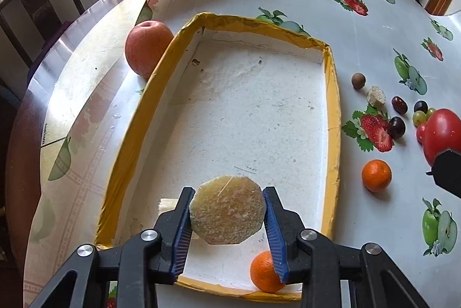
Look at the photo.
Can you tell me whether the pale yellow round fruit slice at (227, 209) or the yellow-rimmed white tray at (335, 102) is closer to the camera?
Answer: The pale yellow round fruit slice.
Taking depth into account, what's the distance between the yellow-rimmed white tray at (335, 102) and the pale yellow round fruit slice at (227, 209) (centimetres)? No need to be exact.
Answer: 18 cm.
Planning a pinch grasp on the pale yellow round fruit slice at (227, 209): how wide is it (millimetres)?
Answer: 36 mm.
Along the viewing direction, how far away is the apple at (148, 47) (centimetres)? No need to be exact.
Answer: 23 cm.
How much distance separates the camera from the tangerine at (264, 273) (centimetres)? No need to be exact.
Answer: 15 cm.
